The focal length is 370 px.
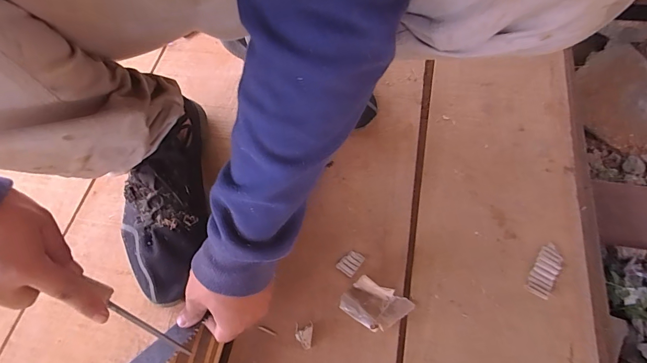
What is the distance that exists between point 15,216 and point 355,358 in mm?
340

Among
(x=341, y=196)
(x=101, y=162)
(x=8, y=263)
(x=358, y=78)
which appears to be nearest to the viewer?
(x=358, y=78)

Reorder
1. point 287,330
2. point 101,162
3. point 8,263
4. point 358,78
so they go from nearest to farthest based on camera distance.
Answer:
point 358,78 → point 8,263 → point 101,162 → point 287,330

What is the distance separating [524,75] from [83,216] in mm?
652

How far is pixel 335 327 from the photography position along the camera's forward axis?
414 mm

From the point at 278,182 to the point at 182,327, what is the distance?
0.712ft

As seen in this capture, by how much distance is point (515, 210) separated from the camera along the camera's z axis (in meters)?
0.46

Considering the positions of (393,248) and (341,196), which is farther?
(341,196)

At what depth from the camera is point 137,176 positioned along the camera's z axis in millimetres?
389

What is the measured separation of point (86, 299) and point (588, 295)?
1.670 feet

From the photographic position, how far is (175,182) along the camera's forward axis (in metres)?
0.39

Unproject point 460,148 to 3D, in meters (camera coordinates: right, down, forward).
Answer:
(0.191, -0.046, 0.510)

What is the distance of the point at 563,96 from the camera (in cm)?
52.8

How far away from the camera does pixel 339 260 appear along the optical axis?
0.45 m

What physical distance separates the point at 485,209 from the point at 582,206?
0.12 metres

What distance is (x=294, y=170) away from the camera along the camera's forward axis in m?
0.27

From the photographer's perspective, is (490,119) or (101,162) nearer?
(101,162)

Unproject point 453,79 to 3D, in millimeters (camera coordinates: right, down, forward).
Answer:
(202, -159, 565)

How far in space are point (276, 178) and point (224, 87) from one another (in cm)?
32.3

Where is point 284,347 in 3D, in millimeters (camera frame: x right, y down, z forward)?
(-45, 187, 413)

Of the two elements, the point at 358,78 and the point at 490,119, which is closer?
the point at 358,78

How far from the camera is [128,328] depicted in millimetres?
389

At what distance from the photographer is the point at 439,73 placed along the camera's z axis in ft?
1.89
